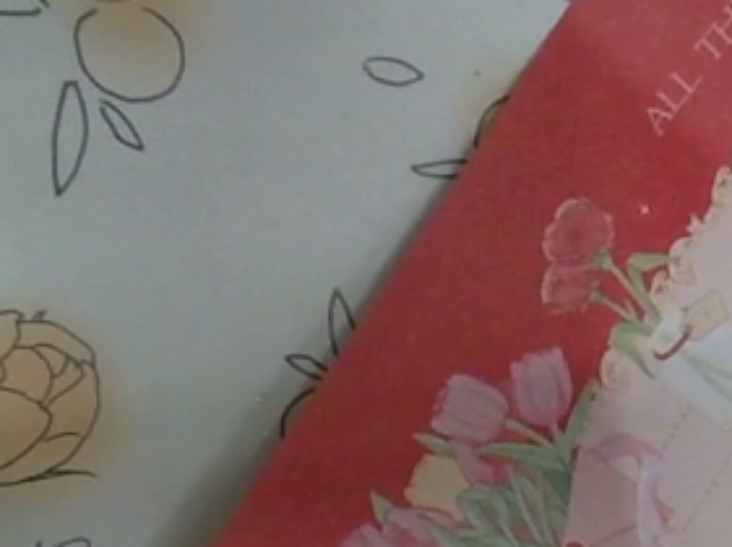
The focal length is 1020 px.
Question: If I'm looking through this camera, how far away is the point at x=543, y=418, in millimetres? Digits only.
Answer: 115

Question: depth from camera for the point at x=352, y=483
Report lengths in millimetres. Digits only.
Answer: 109

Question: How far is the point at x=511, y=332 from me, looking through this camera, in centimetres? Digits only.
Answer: 11.1

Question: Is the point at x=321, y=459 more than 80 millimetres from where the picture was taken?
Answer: yes

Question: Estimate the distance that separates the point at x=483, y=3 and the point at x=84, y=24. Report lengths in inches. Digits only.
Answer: 1.5

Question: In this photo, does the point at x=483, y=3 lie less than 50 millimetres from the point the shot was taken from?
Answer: no

